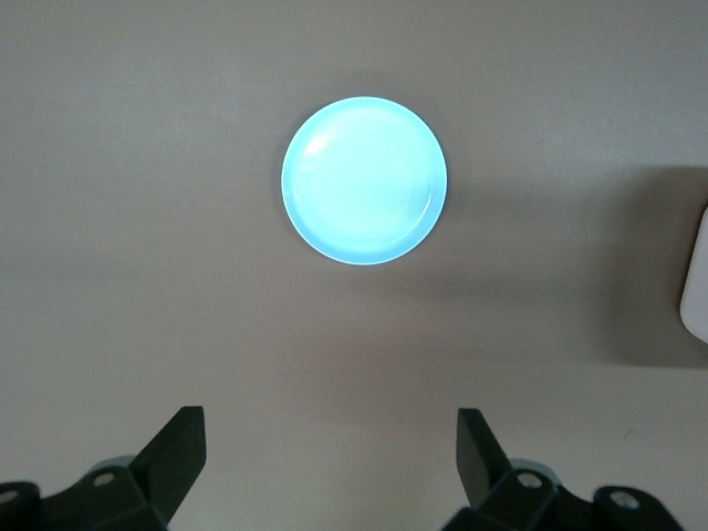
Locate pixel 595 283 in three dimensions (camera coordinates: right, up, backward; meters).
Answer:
(0.298, -0.017, -0.533)

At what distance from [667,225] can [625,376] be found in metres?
0.204

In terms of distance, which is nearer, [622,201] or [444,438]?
[622,201]

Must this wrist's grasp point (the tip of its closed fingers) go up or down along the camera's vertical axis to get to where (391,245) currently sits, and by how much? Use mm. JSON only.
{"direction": "up", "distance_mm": 92}

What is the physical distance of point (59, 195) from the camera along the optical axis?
497 mm

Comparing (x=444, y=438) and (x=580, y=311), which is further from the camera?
(x=444, y=438)

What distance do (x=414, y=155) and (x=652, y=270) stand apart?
333 mm

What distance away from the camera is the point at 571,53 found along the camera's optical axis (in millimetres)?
467

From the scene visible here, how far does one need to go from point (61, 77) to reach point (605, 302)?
691 mm

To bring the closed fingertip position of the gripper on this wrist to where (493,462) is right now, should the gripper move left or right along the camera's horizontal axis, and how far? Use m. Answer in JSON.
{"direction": "right", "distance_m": 0.047}

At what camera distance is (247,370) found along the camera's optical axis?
555 millimetres

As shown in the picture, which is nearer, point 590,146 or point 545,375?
point 590,146

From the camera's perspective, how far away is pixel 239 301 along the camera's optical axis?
53.2 centimetres

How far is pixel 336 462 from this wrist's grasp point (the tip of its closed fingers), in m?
0.475

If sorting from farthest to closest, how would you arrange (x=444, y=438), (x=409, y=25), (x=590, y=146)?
(x=444, y=438), (x=590, y=146), (x=409, y=25)

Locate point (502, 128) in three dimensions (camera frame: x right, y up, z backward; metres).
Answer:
(0.165, 0.161, -0.486)

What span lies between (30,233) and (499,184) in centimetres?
56.0

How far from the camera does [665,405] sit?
577 mm

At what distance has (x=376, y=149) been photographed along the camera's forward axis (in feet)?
1.584

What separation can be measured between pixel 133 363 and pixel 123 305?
7.8 centimetres

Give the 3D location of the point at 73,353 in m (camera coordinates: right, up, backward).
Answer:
(-0.365, -0.107, -0.546)

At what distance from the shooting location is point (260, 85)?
471mm

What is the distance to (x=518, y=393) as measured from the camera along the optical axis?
570 mm

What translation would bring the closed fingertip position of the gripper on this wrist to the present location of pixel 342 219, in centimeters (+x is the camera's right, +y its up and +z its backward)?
(-0.7, 12.1, -33.9)

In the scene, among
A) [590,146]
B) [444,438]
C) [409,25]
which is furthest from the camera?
[444,438]

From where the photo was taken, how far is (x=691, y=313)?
20.21 inches

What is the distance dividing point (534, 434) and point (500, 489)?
0.555m
